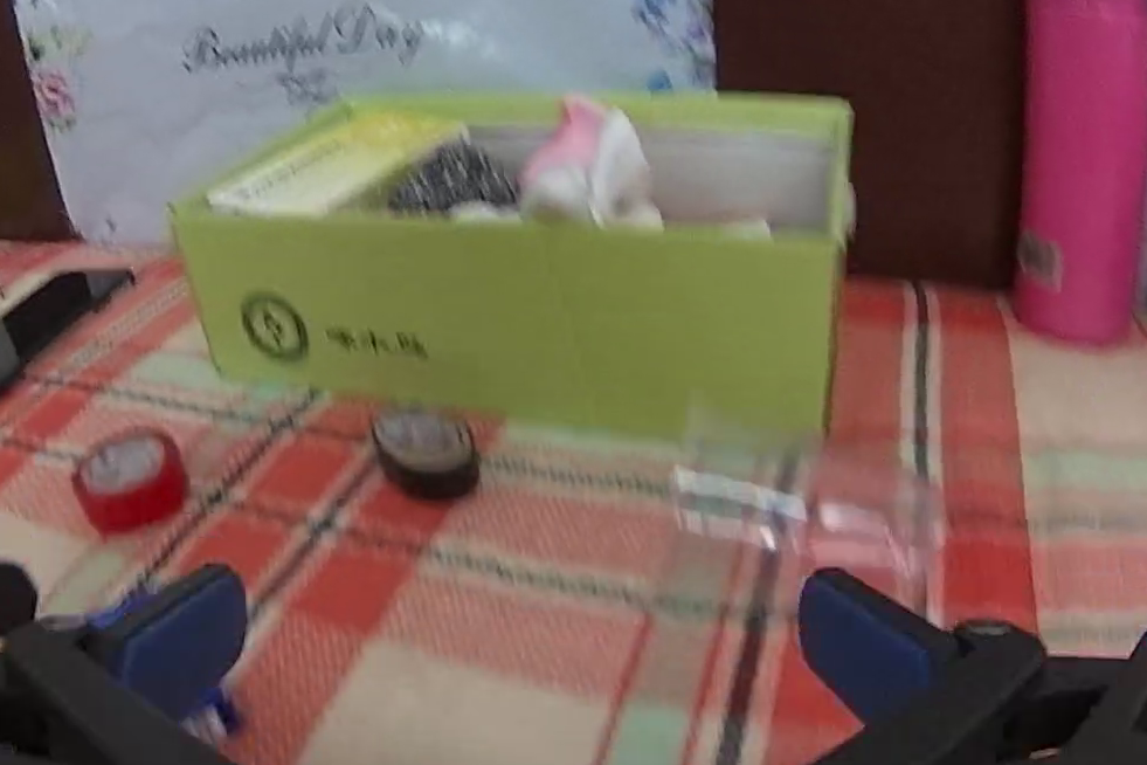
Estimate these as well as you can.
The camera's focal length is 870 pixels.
Operator: I need the width of the black tape roll located at (427,454).
Robot: To grasp the black tape roll located at (427,454), the gripper must open about 3.9 cm.
Operator: Say the depth of the green box located at (530,329).
Robot: From where the picture was taken, the green box located at (530,329) is about 32.0 cm away.
Operator: Is the black phone located at (33,331) farther from the camera than the black tape roll located at (427,454), or is it the other way around?
Robot: Between the black phone located at (33,331) and the black tape roll located at (427,454), the one lying at greater depth is the black phone.
Operator: Guess how far the red tape roll located at (129,481) is from the lens.
Robot: In camera coordinates, the red tape roll located at (129,481) has a depth of 30.9 cm.
Operator: If I'm looking through this camera, how far away is the pink bottle located at (1085,118)?
Robot: The pink bottle located at (1085,118) has a depth from the camera of 30.7 cm.
